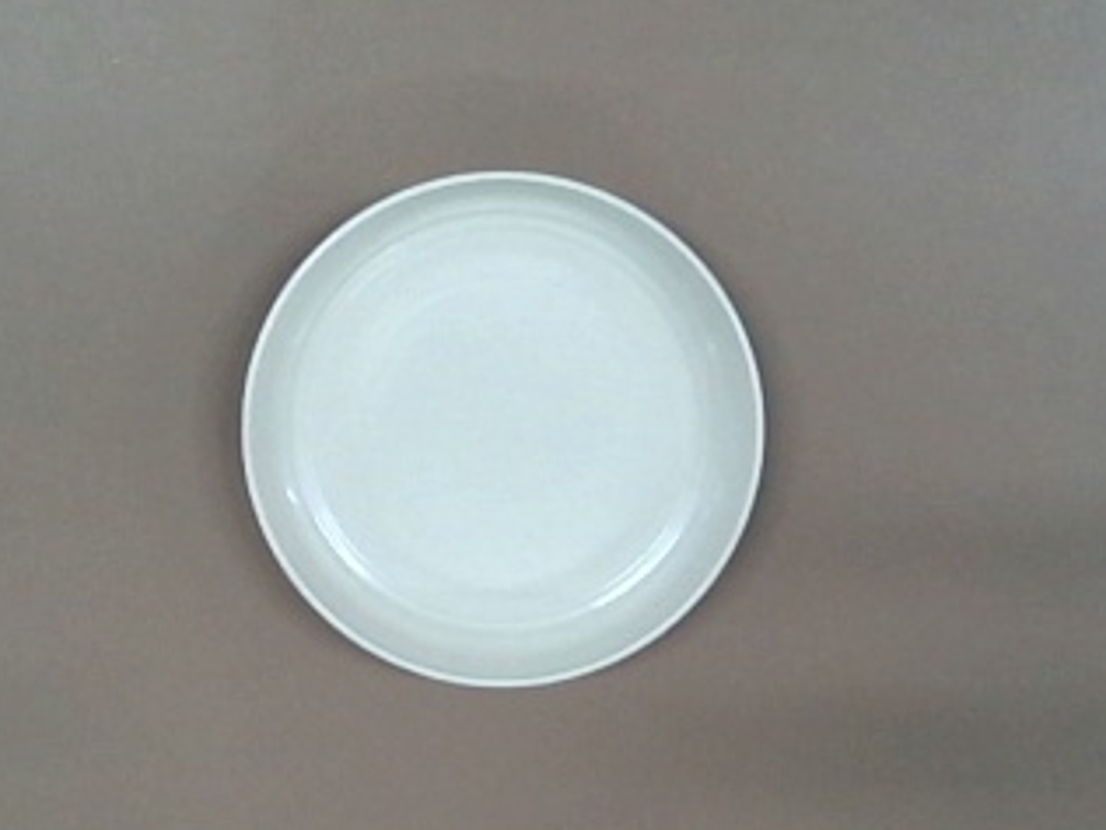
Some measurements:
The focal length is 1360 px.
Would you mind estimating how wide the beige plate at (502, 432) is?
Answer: 0.199 meters
